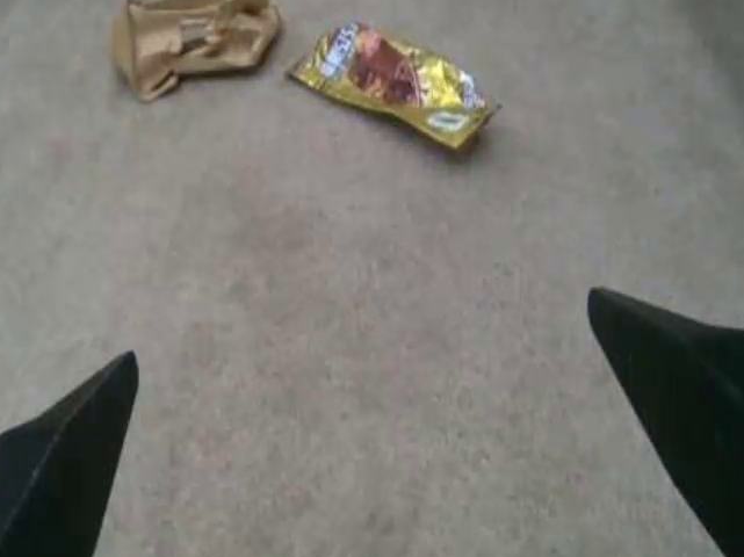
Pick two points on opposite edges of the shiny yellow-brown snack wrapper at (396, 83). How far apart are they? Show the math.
Real span ≈ 6.2 cm
Endpoints: (384, 113), (412, 45)
Apparent span = √((412 − 384)² + (113 − 45)²) = 74 px
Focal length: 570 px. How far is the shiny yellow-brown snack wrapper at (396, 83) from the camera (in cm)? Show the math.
Depth = focal length × real span ÷ apparent span = 570 × 6.2 ÷ 74 = 47.8 cm
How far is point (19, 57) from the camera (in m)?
0.68
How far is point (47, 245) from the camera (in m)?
0.47
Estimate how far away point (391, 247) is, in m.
0.39
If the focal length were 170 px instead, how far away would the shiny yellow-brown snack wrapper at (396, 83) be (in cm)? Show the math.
Depth = focal length × real span ÷ apparent span = 170 × 6.2 ÷ 74 = 14.2 cm
